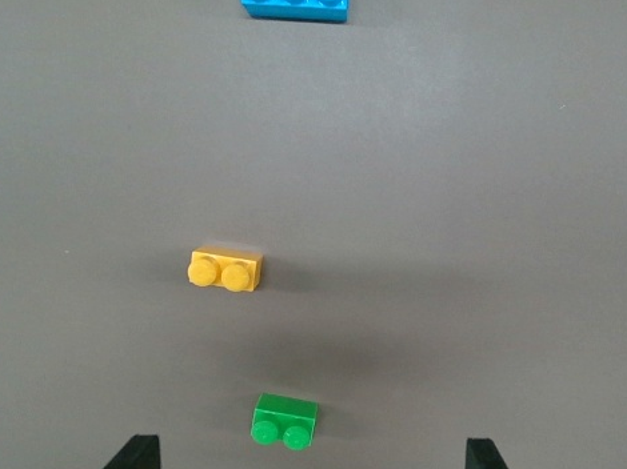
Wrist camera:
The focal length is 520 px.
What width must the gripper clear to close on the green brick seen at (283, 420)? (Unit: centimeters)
My estimate is 6.1 centimeters.
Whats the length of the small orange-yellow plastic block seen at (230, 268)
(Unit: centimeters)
Around 6.4 centimeters long.
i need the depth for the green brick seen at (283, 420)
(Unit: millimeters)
525 millimeters.
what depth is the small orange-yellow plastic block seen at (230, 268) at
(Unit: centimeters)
Depth: 48.6 centimeters.
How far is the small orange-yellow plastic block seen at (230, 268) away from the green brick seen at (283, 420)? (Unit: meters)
It's about 0.167 meters.
